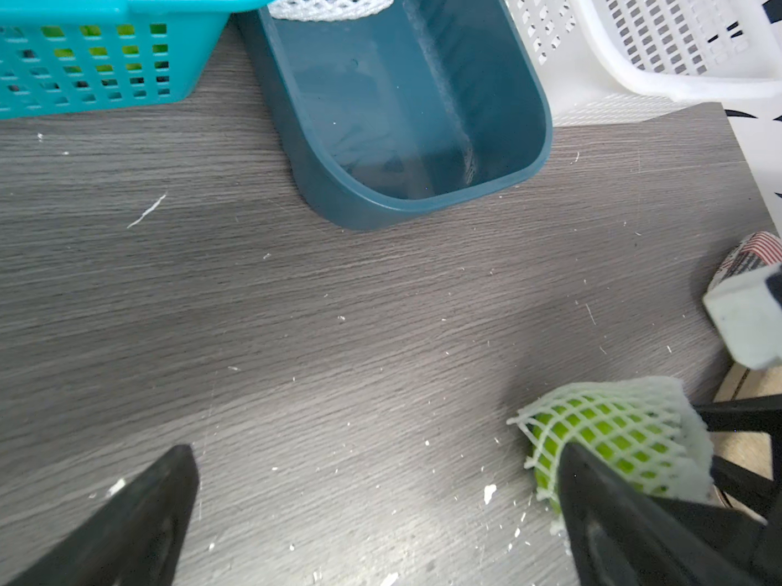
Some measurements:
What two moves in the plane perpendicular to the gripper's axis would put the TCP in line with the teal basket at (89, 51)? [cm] It's 10 cm left and 9 cm up in the gripper's frame.
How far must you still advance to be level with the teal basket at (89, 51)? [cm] 9 cm along the approach axis.
